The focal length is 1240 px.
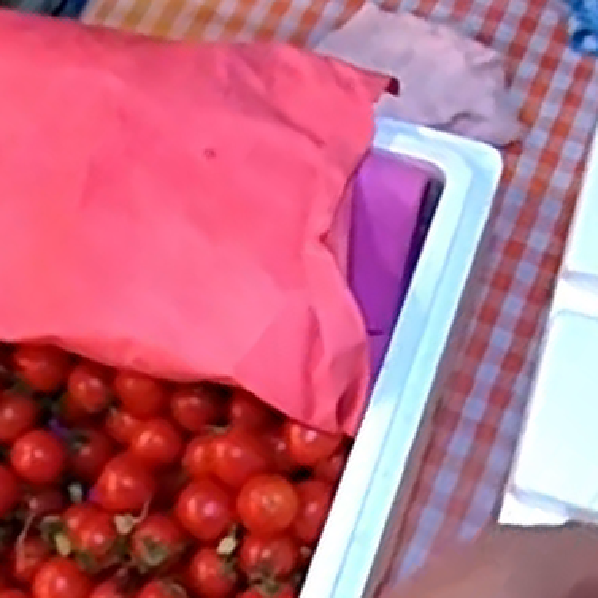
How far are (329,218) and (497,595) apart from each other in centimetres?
27.9

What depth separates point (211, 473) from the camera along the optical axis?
598 mm

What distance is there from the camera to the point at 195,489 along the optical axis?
0.603m

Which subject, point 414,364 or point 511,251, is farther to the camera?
point 511,251

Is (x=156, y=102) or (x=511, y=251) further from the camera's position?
(x=511, y=251)

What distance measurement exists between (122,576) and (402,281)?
0.193 metres

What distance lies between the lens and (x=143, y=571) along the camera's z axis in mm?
591

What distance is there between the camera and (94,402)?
2.080 feet

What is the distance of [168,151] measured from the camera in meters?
0.604

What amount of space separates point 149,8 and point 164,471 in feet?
1.121

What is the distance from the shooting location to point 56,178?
0.584 meters

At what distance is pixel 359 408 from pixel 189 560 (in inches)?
4.49

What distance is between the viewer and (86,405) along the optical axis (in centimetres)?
63.5

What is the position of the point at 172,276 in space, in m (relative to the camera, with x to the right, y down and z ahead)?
(-0.058, -0.010, 0.566)

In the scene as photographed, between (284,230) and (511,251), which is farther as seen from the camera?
(511,251)

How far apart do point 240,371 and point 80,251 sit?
0.092m

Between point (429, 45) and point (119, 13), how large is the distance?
211mm

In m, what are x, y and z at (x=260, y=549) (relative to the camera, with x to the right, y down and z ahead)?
(-0.018, 0.116, 0.586)

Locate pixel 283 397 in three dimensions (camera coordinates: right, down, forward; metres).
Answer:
(-0.007, 0.044, 0.567)

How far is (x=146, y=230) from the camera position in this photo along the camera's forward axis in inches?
22.45

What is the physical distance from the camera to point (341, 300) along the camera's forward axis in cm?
55.7
